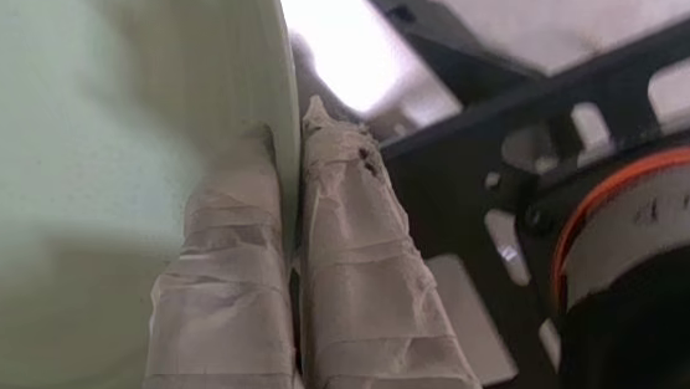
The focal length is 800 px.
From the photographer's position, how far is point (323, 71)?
0.50 m

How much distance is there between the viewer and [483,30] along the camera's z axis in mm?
727

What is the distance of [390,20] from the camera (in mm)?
507

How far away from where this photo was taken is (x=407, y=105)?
0.51m

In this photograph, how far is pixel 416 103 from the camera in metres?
0.51

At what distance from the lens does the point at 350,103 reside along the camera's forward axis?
507 millimetres

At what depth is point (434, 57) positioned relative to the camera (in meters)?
0.51
